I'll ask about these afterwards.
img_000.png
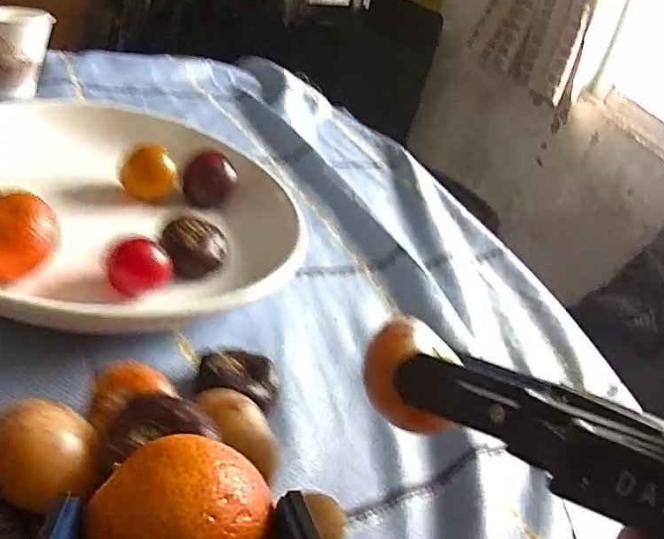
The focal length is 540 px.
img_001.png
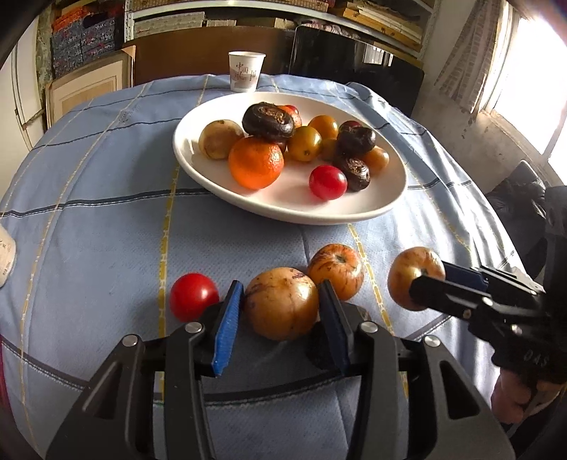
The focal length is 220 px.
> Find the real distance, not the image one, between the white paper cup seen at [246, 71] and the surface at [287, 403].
0.472m
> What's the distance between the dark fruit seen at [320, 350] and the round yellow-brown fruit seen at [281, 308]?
0.042m
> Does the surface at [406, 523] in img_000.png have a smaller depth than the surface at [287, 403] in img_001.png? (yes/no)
no
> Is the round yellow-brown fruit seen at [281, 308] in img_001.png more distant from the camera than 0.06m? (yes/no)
yes
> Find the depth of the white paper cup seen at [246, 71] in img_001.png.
0.327m
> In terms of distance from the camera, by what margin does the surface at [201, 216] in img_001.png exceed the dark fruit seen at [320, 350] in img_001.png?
0.056m
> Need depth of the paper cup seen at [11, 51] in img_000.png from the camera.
0.412m
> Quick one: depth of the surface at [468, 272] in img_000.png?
0.457m
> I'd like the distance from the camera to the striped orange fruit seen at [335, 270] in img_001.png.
0.128m
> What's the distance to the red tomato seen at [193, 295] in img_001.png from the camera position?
0.107m
